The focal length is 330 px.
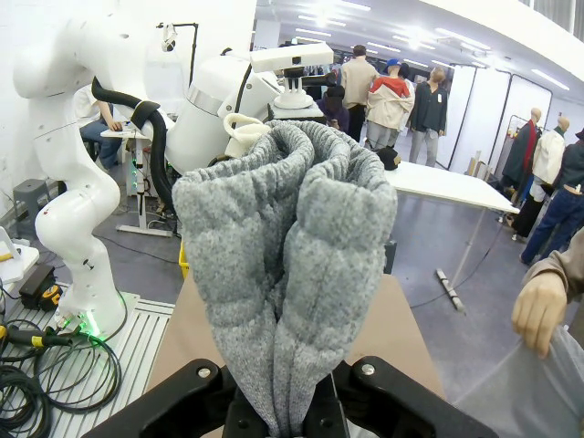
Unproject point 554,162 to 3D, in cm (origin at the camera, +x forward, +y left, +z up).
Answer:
(281.4, -291.8, 73.1)

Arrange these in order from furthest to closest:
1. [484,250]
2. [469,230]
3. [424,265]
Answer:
[469,230] → [484,250] → [424,265]

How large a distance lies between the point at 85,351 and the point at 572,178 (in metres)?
4.023

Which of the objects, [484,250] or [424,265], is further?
[484,250]

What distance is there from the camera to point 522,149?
329.9 centimetres

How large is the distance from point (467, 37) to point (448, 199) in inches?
154.60

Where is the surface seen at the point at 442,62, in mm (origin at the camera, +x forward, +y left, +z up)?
(5302, -2845, 3152)

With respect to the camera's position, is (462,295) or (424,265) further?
(424,265)

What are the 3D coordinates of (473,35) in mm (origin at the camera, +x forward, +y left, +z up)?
(3756, -2652, 2836)

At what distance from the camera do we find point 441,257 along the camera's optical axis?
2.807m

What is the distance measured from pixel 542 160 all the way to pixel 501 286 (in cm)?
168.1

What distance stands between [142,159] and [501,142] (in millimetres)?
4995

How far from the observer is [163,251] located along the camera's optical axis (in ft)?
7.448

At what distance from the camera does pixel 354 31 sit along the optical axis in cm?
515.5

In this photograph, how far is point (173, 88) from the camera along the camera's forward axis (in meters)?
2.191

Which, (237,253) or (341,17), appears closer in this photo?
(237,253)

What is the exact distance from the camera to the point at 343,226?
7.5 centimetres

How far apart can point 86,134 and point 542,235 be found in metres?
4.321

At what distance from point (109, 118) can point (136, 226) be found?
0.886 m

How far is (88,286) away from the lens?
2.218 ft

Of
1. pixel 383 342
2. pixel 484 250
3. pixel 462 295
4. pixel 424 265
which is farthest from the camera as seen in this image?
pixel 484 250

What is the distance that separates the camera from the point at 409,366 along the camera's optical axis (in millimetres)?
650

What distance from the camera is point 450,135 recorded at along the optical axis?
18.139ft
